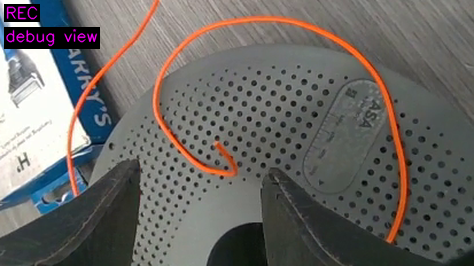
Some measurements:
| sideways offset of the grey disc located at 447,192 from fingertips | right 8.2 cm |
